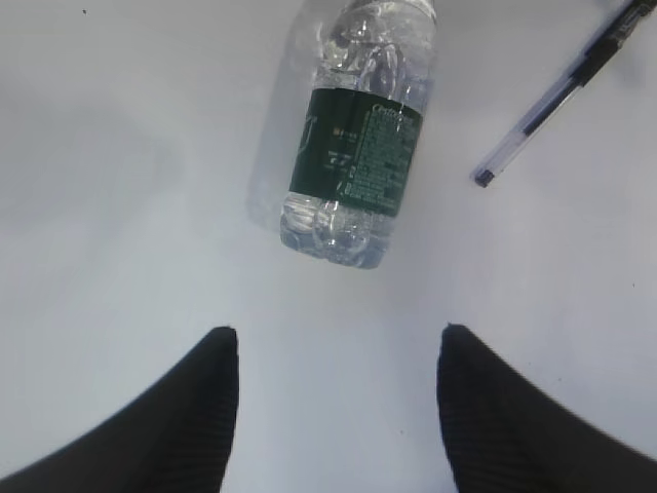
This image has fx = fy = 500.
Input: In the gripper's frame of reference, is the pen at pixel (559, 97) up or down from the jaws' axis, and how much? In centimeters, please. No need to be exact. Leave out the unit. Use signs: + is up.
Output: 4
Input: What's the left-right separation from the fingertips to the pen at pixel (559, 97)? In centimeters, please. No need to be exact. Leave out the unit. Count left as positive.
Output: -13
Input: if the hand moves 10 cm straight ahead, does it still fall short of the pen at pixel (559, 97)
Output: Yes.
